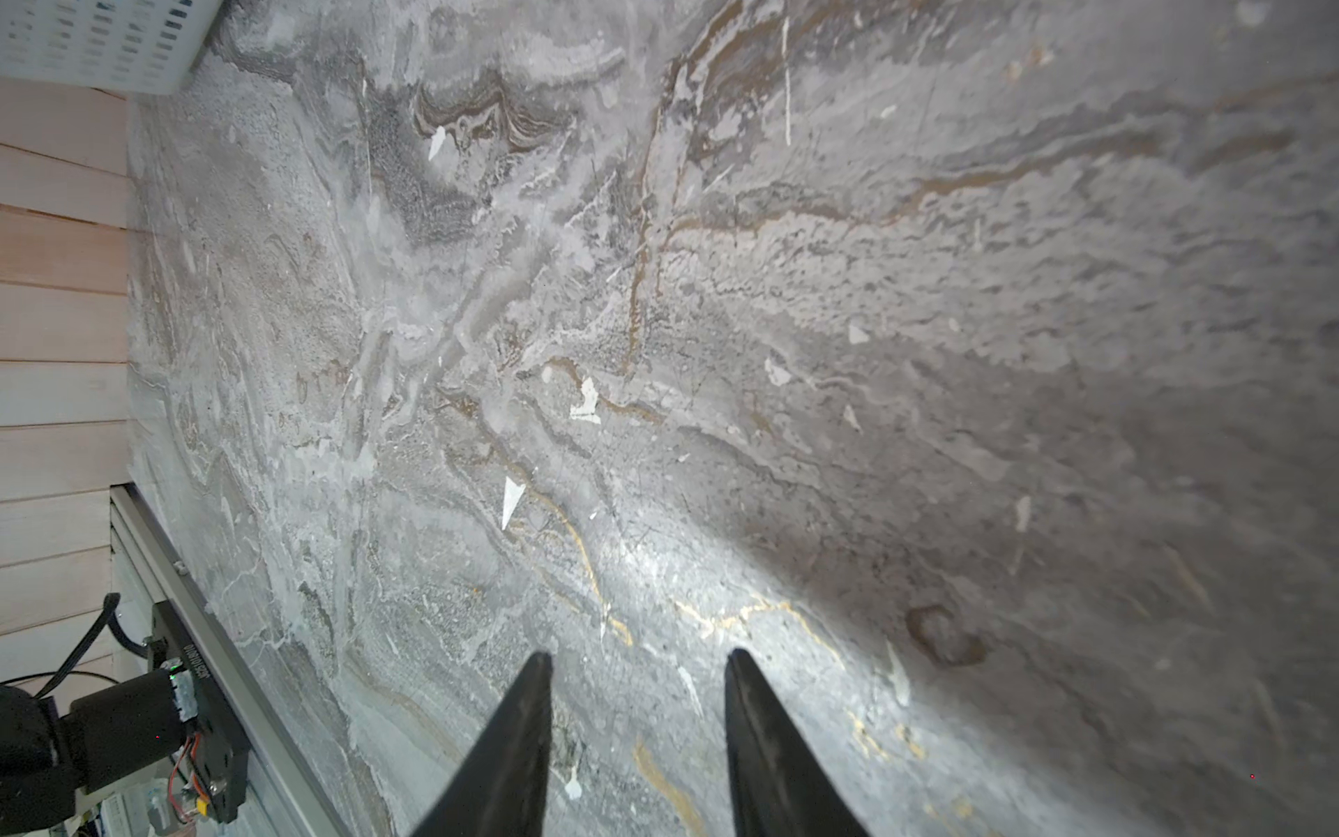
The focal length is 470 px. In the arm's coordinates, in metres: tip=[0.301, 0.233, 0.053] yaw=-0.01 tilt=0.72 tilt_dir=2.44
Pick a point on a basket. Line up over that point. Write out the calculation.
Basket: at (114, 44)
Where the gripper would land: (714, 605)
Offset right in the image: about -0.355 m
Offset up in the image: about 0.246 m
Image right, in the arm's axes = (cos(yaw), sin(yaw)) = (cos(-0.01), sin(-0.01)) = (1.000, -0.010)
Image up, in the arm's axes = (-sin(yaw), cos(yaw)) = (0.010, 1.000)
Move = offset right * image right + offset up * image up = -0.355 * (1.000, -0.010) + 0.246 * (0.010, 1.000) = (-0.353, 0.250) m
Goal = tip + move = (0.301, 0.233) + (-0.353, 0.250) = (-0.052, 0.483) m
Distance to move = sqrt((-0.353)^2 + 0.250^2) = 0.433 m
Lined up before moving (within 0.02 m)? 0.433 >= 0.02, so no
